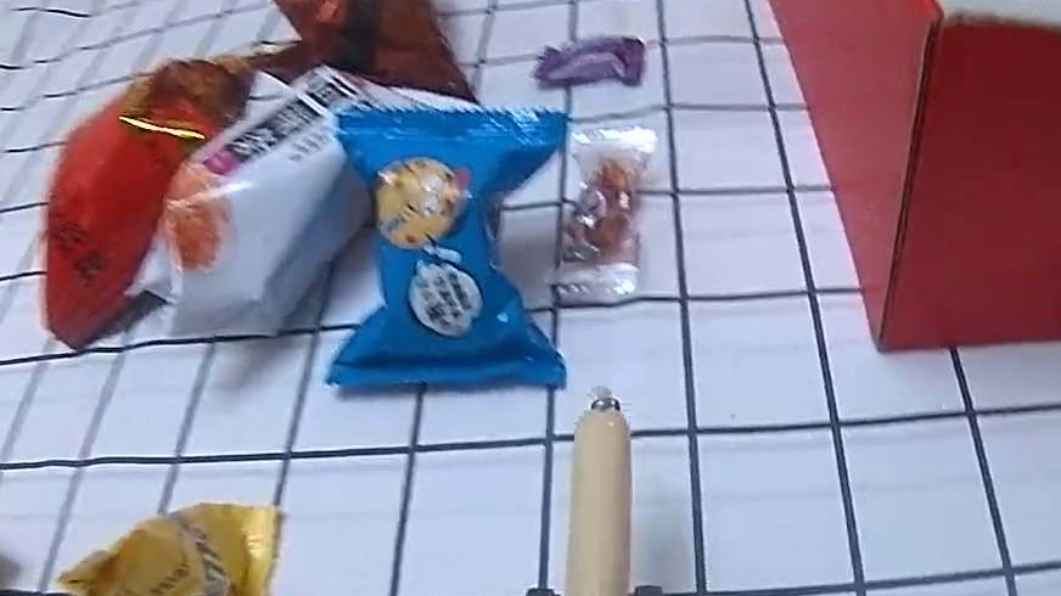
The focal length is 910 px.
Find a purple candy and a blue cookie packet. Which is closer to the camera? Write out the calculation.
Purple candy: at (593, 60), depth ≈ 32.1 cm
Blue cookie packet: at (442, 248), depth ≈ 22.7 cm
Compare the depths: 22.7 < 32.1
Closer to the camera: blue cookie packet
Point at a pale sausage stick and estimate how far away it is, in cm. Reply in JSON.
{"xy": [596, 564], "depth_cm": 13.8}
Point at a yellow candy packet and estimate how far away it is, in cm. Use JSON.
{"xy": [181, 590], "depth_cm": 19.0}
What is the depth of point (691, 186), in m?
0.285
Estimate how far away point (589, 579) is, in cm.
13.6
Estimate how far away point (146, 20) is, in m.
0.422
